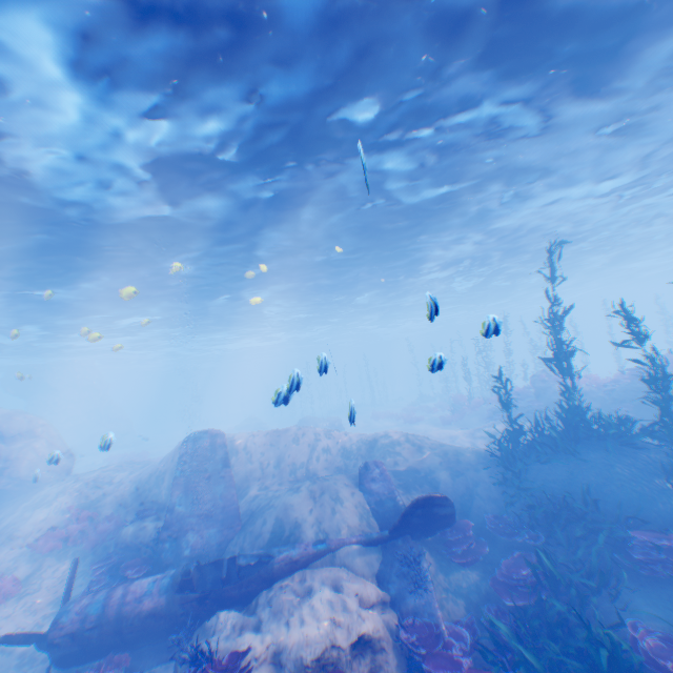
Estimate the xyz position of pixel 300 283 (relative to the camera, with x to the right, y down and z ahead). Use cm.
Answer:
(-279, -408, 2586)

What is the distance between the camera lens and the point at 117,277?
1903 cm

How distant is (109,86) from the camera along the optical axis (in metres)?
7.69

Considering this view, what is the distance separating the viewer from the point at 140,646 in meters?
8.47

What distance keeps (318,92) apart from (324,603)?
1210 centimetres

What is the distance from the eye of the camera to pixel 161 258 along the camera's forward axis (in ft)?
57.1

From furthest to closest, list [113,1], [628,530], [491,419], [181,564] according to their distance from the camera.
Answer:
[491,419], [181,564], [628,530], [113,1]

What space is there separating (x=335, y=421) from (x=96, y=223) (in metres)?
24.7

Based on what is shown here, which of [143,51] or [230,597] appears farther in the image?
[230,597]

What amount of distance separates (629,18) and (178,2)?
10.1 m

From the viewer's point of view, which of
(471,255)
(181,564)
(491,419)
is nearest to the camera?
(181,564)

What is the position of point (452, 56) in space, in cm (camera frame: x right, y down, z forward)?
(285, -687, 825)

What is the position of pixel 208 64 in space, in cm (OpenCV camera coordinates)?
(-286, -608, 752)

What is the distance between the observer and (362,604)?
308 inches

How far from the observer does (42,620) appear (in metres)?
10.3

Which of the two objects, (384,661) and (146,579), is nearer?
(384,661)

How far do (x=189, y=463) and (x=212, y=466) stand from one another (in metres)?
0.99

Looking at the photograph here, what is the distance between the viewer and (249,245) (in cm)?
1750

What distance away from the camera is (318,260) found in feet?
69.9

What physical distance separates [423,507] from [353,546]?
2.12m

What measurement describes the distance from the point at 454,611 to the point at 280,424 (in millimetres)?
38082

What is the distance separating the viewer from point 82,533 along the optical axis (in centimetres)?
1414

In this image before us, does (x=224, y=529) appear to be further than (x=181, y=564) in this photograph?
Yes
